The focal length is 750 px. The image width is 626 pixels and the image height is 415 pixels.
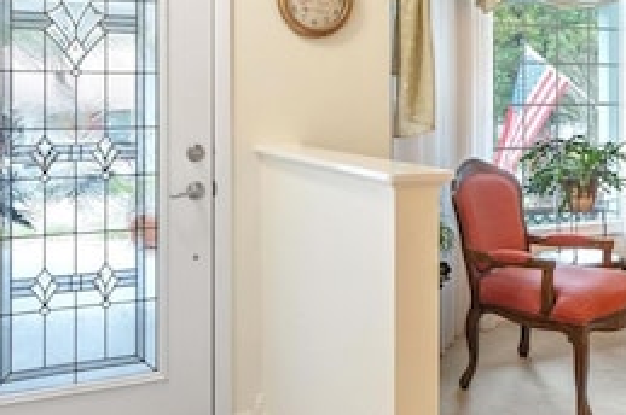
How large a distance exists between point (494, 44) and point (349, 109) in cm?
156

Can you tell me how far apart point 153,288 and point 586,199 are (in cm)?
246

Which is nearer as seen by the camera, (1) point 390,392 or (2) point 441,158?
(1) point 390,392

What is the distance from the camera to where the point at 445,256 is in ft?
12.4

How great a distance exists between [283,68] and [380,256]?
1.27 metres

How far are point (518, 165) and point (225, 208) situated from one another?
6.84 ft

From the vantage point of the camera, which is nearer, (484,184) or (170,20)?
(170,20)

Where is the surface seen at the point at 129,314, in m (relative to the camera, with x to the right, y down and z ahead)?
(-0.64, 0.37, 2.92)

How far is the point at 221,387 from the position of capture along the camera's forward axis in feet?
9.82

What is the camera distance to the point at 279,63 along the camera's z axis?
9.61 ft

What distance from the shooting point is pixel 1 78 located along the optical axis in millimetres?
2698

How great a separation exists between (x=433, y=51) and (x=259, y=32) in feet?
3.11

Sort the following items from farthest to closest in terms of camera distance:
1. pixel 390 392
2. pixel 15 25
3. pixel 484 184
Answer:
pixel 484 184, pixel 15 25, pixel 390 392

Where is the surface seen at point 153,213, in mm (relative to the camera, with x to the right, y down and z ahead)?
(-560, 6, 2882)

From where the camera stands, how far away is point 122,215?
113 inches

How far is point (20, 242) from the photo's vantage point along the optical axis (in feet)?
9.17

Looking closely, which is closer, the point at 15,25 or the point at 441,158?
the point at 15,25

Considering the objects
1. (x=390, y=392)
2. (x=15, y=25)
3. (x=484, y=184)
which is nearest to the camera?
(x=390, y=392)

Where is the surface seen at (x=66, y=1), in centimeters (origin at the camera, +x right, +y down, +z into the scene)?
(-84, -73, 272)

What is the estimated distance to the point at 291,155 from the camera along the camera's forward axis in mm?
2553

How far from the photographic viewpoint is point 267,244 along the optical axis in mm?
2901

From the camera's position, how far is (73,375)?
9.49ft

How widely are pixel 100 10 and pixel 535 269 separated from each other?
1.95 m
